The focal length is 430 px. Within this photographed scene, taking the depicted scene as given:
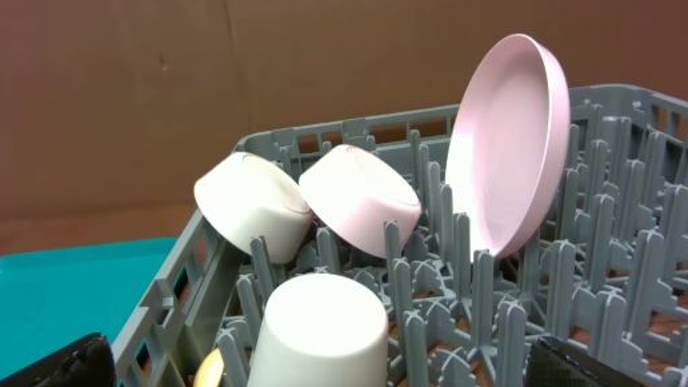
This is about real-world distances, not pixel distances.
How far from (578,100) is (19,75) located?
0.747m

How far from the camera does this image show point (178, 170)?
2.066ft

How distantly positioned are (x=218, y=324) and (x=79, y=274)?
0.830ft

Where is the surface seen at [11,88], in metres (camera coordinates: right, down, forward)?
(-0.474, -0.150, 0.586)

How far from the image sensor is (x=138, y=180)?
2.102 ft

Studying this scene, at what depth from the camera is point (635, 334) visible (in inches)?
11.78

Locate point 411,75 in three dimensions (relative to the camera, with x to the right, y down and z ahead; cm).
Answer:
(8.5, -15.1, 56.2)

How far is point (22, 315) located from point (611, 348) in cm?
53.0

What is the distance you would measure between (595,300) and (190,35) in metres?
0.523

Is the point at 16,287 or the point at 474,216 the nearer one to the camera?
the point at 474,216

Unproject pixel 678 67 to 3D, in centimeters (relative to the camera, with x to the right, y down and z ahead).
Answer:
(40.7, -15.4, 55.1)

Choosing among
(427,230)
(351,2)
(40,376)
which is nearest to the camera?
(40,376)

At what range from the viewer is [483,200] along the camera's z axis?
0.400m

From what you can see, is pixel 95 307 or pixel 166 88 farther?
pixel 166 88

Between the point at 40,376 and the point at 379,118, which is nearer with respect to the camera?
the point at 40,376

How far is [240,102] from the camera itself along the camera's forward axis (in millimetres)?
582

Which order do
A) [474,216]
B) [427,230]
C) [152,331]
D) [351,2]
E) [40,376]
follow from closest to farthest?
1. [40,376]
2. [152,331]
3. [474,216]
4. [427,230]
5. [351,2]

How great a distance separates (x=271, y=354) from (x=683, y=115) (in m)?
0.482

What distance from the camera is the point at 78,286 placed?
47.1cm

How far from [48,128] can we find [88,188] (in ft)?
0.340

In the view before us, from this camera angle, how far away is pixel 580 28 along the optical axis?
535 mm

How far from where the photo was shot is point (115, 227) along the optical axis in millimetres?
612

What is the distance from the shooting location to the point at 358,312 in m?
0.201
